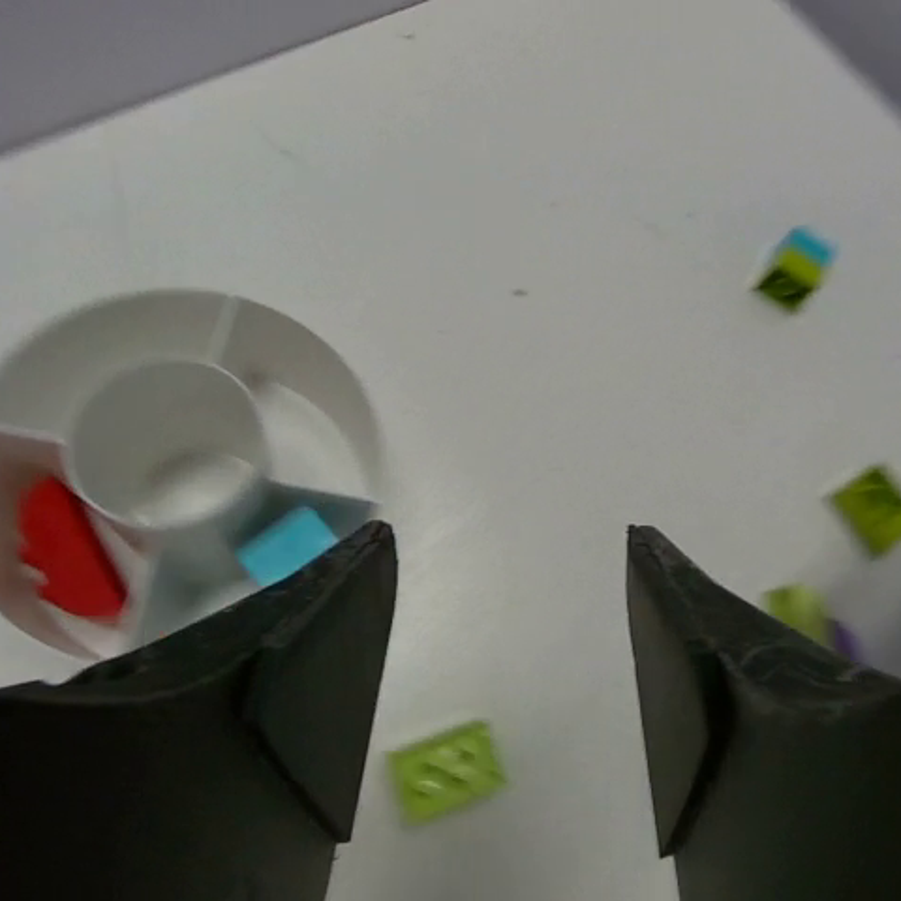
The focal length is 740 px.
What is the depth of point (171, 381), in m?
0.262
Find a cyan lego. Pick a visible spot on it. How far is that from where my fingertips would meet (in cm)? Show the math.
Where the fingertips would meet: at (509, 540), depth ≈ 14.9 cm
Cyan lego: at (288, 547), depth ≈ 26.8 cm
Forward = object depth - fingertip depth = 26.8 - 14.9 = 11.9 cm
Right of the fingertips ≈ -8.5 cm
Down from the fingertips ≈ 1.6 cm
Straight-line distance = √(forward² + right² + down²) = √(11.9² + (-8.5)² + 1.6²) = 14.7 cm
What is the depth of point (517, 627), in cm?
37.2
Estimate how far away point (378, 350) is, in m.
0.404
